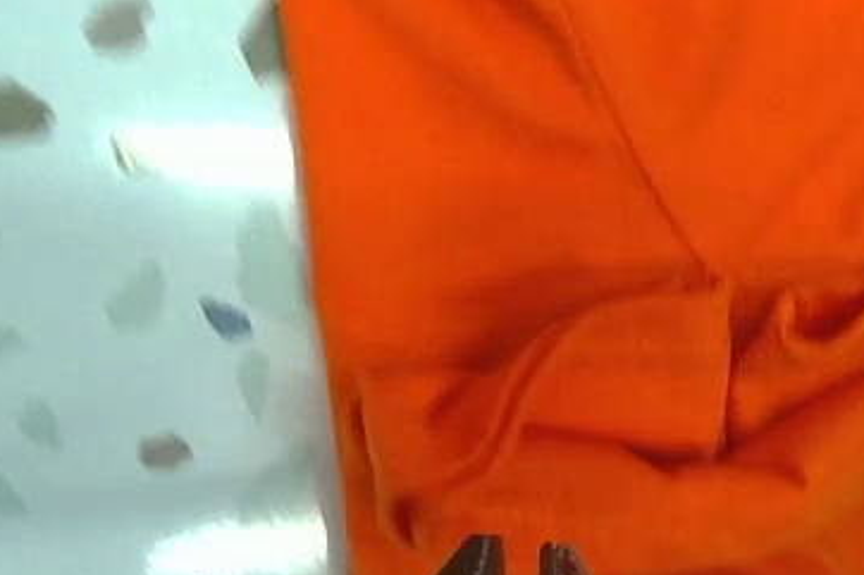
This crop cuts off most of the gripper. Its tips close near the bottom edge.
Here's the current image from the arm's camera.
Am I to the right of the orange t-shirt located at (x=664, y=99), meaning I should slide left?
no
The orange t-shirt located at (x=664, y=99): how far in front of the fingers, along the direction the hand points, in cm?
12.4
